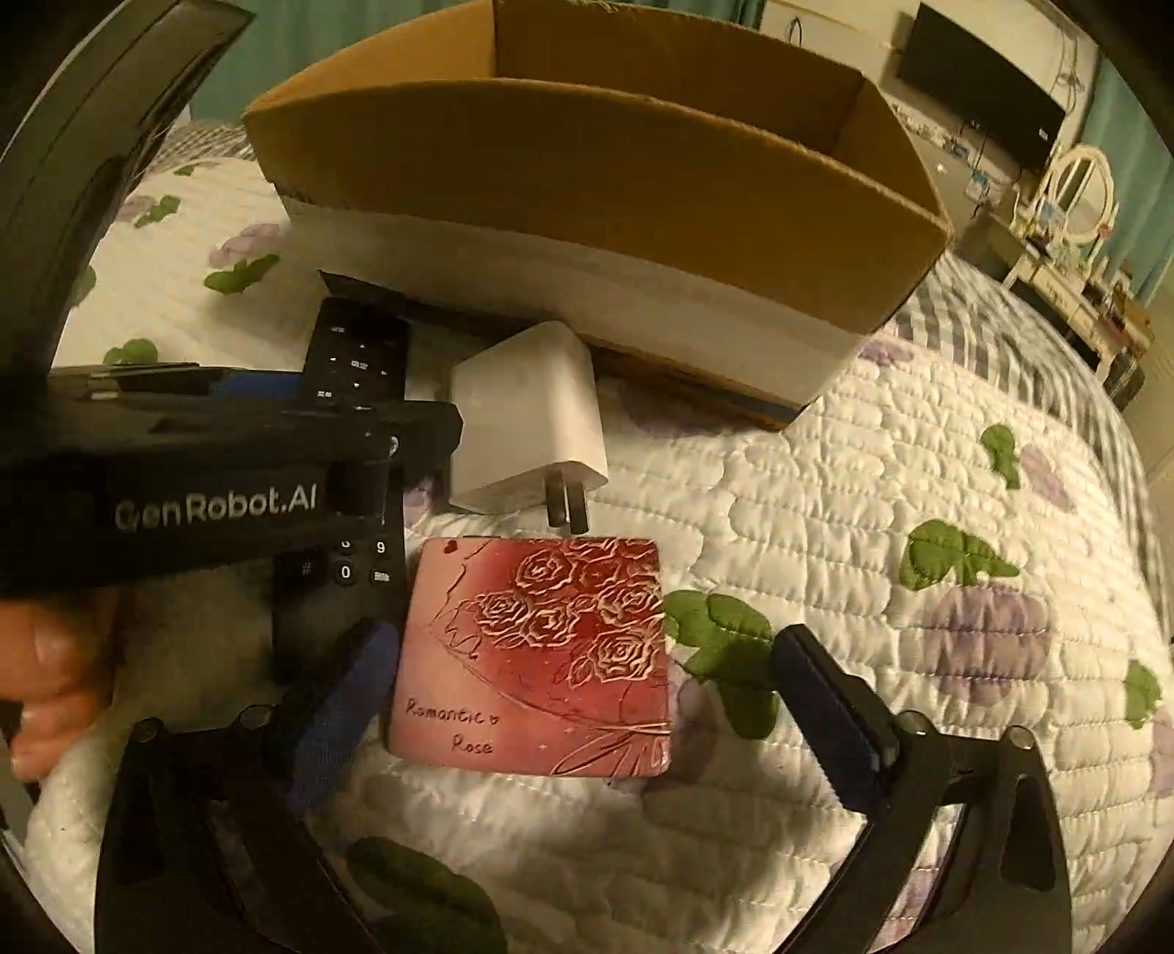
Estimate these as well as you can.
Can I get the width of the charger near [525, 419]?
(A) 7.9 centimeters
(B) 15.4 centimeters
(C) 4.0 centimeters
C
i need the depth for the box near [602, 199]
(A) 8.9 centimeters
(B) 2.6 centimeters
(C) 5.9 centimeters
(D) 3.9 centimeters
A
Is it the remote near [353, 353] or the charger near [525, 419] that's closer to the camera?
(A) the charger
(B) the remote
A
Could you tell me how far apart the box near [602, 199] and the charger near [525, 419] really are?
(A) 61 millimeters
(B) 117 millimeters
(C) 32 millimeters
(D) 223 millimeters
A
